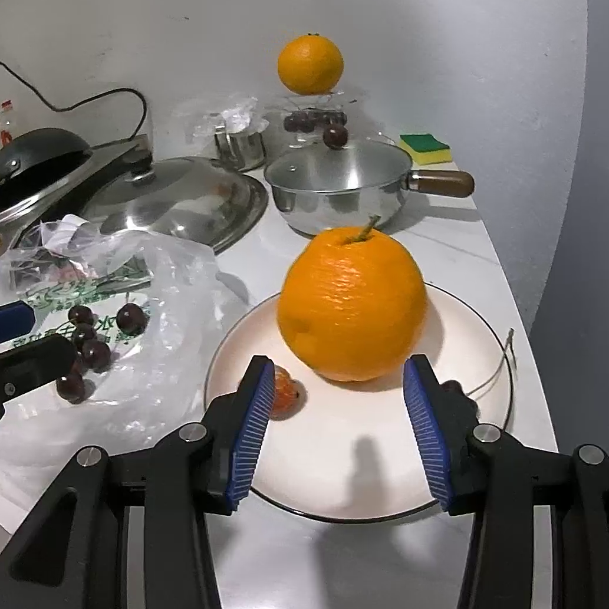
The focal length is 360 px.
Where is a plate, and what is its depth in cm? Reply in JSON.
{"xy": [345, 458], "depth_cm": 18.6}
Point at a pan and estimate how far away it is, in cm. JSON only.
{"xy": [37, 150], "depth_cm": 48.3}
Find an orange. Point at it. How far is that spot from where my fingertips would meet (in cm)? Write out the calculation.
Where the fingertips would meet: pixel (342, 368), depth ≈ 12.9 cm
Orange: pixel (351, 301), depth ≈ 18.5 cm
Forward = object depth − fingertip depth = 18.5 − 12.9 = 5.6 cm
Right of the fingertips ≈ 0.5 cm
Down from the fingertips ≈ -1.9 cm
Straight-line distance = √(forward² + right² + down²) = √(5.6² + 0.5² + (-1.9)²) = 5.9 cm
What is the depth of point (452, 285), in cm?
31.6
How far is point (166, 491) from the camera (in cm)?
5.5
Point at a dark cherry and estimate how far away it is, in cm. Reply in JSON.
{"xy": [132, 320], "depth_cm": 28.2}
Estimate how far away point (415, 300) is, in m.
0.198
